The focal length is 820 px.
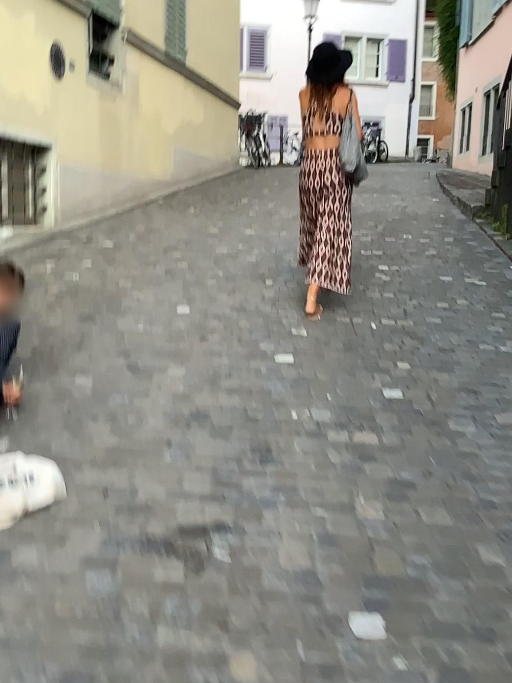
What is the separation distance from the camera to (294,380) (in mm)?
4010

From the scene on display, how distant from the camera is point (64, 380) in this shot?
3899mm

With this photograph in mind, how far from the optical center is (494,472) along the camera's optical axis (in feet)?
10.3

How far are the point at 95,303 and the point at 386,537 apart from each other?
267cm

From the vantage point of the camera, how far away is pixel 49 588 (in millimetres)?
2223

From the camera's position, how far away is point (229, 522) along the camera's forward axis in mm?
2618

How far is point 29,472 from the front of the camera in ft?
9.08

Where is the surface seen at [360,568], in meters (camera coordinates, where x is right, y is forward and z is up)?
(0.31, 2.45, -0.67)

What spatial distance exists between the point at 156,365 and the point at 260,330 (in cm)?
78

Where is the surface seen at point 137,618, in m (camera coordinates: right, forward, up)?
(-0.31, 2.15, -0.72)

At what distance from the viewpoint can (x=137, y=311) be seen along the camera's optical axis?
186 inches

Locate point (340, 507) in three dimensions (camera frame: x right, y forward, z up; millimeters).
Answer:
(285, 2794, -557)

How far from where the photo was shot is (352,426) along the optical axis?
3504 mm

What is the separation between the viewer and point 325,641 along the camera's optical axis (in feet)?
6.98
